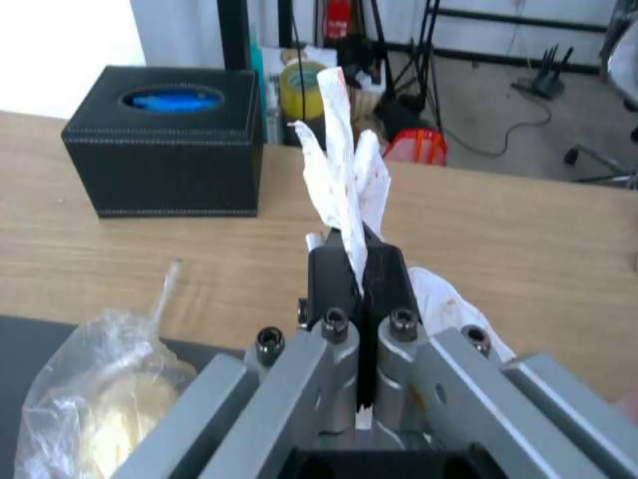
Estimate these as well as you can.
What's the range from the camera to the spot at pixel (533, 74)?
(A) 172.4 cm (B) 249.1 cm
(B) 249.1 cm

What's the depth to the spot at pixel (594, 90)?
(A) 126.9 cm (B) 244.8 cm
(B) 244.8 cm

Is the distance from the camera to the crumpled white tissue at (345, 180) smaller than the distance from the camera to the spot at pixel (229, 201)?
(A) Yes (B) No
(A) Yes

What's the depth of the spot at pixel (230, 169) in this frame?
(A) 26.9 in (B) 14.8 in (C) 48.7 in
(B) 14.8 in

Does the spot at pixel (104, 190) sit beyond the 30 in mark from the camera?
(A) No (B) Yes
(A) No

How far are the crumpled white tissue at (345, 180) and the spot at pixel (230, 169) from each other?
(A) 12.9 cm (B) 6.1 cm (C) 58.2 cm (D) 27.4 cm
(D) 27.4 cm

